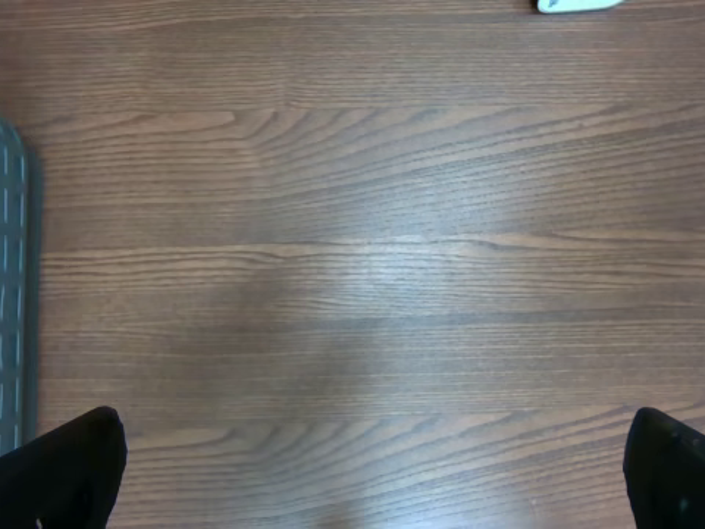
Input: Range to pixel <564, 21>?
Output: 44.9 cm or so.
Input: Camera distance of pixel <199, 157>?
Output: I'd say 43.7 cm.
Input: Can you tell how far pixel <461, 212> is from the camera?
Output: That's 43.8 cm.
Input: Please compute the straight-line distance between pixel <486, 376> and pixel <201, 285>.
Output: About 27.1 cm.
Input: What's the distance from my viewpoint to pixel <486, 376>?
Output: Looks like 43.3 cm.
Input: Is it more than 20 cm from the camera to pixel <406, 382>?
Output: Yes
